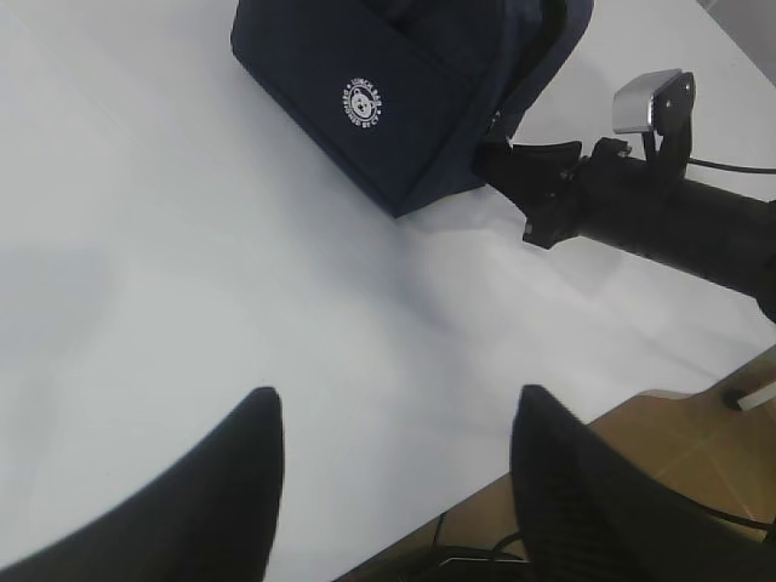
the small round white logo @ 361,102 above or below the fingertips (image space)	Above.
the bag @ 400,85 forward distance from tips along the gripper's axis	291 mm.
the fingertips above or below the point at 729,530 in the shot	Above.
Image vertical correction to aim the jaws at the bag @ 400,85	Up.
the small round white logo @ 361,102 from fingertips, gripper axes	Left 22 mm, up 34 mm, forward 320 mm.
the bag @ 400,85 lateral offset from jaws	Right 4 mm.
